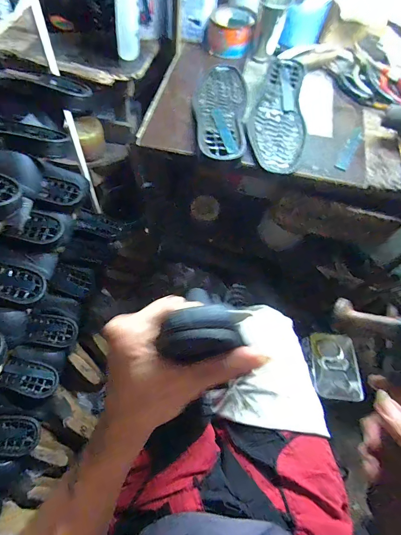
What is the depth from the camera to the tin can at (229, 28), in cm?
65.2
